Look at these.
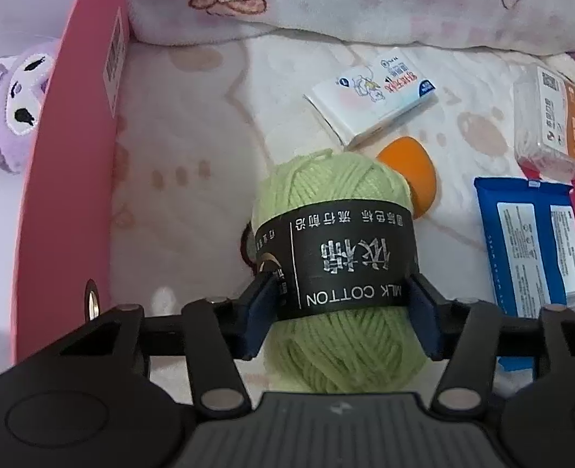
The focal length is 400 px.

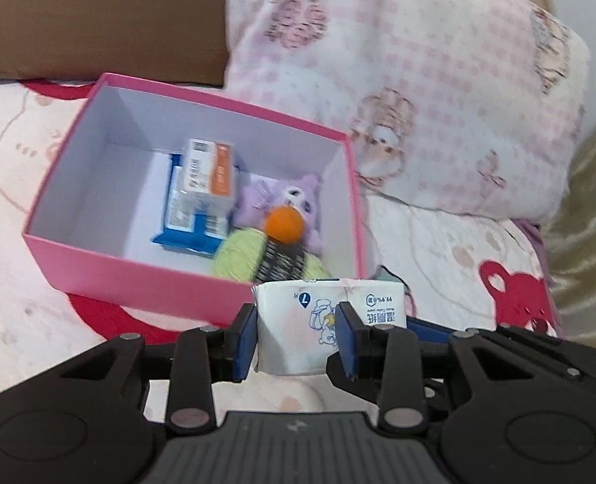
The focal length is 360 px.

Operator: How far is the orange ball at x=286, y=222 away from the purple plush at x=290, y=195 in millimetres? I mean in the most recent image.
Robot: Estimated: 54 mm.
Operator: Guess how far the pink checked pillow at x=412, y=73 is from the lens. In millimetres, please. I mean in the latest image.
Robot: It's about 432 mm away.
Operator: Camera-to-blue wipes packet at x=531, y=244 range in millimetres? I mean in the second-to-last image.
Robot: It's roughly 225 mm from the lens.
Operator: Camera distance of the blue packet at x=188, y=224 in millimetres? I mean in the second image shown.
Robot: It's roughly 366 mm from the lens.
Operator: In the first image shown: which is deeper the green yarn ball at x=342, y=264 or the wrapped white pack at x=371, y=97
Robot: The more distant is the wrapped white pack.
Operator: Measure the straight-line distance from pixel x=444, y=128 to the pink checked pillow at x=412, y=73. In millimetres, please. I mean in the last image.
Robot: It's about 94 mm.
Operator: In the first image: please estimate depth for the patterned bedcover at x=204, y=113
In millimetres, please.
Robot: Depth: 230 mm.
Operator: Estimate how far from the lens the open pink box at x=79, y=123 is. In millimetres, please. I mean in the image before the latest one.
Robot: 138 mm.
